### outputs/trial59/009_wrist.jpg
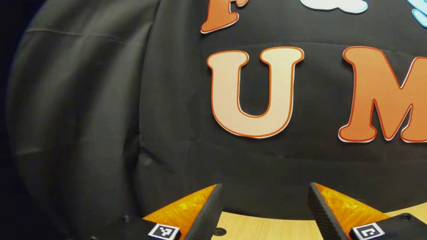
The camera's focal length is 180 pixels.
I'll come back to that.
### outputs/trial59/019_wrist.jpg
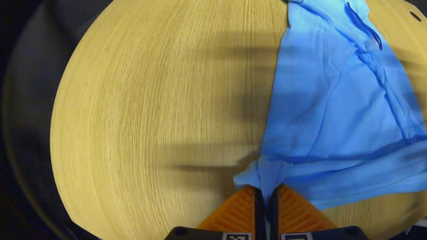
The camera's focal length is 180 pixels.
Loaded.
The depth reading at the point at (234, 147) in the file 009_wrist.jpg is 61 cm.
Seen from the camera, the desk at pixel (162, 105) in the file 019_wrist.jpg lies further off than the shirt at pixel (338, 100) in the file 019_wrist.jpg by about 5 cm.
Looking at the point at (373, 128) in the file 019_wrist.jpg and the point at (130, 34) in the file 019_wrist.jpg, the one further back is the point at (130, 34) in the file 019_wrist.jpg.
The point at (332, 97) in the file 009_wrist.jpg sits 40 cm from the camera.
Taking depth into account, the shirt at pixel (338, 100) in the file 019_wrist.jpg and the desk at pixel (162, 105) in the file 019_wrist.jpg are 22 cm apart.
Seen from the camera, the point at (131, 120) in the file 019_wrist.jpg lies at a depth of 23 cm.
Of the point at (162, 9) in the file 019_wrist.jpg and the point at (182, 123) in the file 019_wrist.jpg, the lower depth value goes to the point at (182, 123) in the file 019_wrist.jpg.
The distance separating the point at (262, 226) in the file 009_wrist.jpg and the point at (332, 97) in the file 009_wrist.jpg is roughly 58 cm.
